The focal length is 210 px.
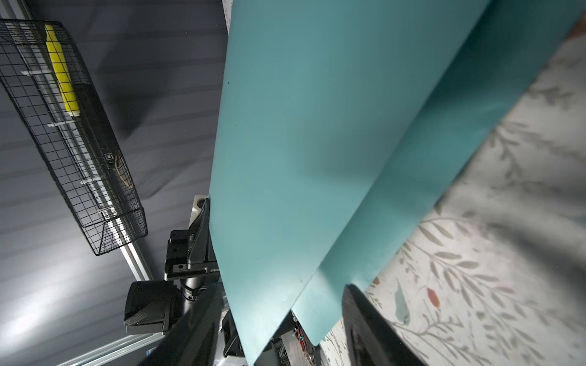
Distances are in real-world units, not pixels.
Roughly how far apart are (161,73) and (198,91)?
85 millimetres

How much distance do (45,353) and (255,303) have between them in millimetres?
897

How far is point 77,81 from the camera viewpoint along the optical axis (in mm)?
324

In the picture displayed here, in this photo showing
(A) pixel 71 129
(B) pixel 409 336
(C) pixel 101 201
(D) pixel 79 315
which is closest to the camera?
(B) pixel 409 336

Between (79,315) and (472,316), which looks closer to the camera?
(472,316)

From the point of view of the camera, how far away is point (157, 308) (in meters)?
0.30

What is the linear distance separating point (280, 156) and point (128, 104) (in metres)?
0.53

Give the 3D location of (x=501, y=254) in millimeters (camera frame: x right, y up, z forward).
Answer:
(83, -27, 78)

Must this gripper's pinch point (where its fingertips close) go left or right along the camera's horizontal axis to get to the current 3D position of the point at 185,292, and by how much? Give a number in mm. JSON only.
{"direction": "left", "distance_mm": 144}

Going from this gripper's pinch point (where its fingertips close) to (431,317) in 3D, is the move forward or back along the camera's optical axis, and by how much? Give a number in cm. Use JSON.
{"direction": "forward", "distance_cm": 2.0}

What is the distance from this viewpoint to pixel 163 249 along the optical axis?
2.056 feet

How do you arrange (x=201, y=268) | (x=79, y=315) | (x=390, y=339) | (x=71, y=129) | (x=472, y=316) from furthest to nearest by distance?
(x=79, y=315)
(x=71, y=129)
(x=201, y=268)
(x=472, y=316)
(x=390, y=339)

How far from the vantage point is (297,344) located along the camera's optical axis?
1.373ft

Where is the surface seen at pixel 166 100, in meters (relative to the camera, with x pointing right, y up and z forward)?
(-0.283, 0.179, 0.503)

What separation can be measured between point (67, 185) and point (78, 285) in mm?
279

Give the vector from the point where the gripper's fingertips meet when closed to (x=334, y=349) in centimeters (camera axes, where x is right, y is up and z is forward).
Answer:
(7.2, -17.1, 18.9)

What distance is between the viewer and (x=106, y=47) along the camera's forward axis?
17.08 inches

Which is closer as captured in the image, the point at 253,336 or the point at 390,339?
the point at 390,339

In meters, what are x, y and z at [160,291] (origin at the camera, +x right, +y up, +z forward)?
(-0.186, -0.162, 0.314)

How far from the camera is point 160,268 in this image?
642 millimetres

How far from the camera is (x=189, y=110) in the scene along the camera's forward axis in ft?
1.73

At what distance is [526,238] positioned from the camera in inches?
2.76

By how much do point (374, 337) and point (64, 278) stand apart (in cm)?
80.5

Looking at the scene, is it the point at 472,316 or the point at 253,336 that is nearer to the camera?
the point at 472,316

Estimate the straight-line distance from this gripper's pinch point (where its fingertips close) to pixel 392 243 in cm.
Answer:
7.3

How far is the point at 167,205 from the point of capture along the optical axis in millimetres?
589

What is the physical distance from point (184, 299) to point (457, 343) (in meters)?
0.33
